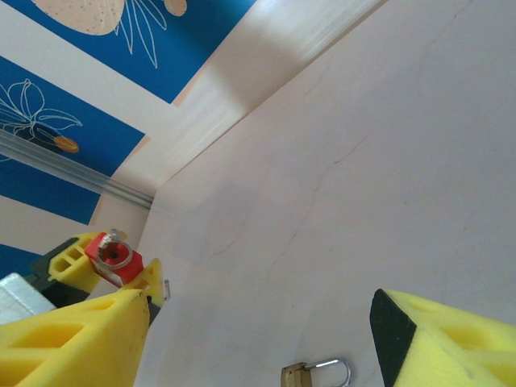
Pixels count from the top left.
Input: Using top-left origin pixel coordinates, which of the red padlock located at (115,261) or the brass padlock located at (296,375) has the maximum vertical coordinate?
Output: the brass padlock
Input: Cutting the print down the middle and keeping only the right piece, would you still have most of the red padlock located at (115,261)?
Output: no
Input: Supposing the image were spun a quarter turn four times, would the red padlock located at (115,261) lie to the right or left of the brass padlock located at (296,375)?
Output: left
